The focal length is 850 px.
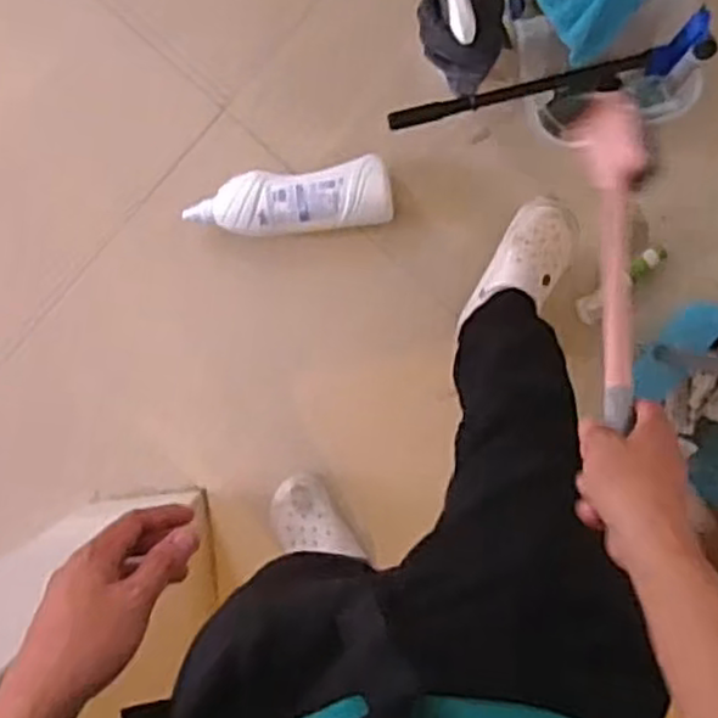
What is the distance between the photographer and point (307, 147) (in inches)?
52.02

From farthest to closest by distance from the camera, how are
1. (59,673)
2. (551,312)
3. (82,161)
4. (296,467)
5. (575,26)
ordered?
(82,161), (296,467), (551,312), (575,26), (59,673)

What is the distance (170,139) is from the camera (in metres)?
1.352

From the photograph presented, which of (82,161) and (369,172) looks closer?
(369,172)

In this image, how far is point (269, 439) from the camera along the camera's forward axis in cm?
135.3

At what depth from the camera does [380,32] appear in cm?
133.2

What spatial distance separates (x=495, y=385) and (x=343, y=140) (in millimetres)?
560

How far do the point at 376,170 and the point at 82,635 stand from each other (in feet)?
2.910

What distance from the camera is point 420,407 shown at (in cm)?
129.7

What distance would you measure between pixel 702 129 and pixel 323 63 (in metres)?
0.613

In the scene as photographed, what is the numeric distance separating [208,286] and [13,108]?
535 mm

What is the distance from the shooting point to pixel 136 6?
4.644ft

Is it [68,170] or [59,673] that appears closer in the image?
[59,673]

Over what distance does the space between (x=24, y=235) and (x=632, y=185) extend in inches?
45.28

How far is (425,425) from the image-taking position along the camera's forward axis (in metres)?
1.297

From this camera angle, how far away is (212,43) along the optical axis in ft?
4.546

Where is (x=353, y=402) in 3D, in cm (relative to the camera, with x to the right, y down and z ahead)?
(-0.8, 6.6, 132.5)

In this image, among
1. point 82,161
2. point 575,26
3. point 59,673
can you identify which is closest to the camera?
point 59,673

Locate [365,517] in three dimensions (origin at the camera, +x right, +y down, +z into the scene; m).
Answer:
(0.012, 0.243, 1.329)

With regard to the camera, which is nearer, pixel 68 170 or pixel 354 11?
pixel 354 11

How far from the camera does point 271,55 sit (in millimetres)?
1352

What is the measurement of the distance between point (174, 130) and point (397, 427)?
587mm

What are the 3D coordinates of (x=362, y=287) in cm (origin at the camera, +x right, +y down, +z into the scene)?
(0.5, -11.0, 129.6)
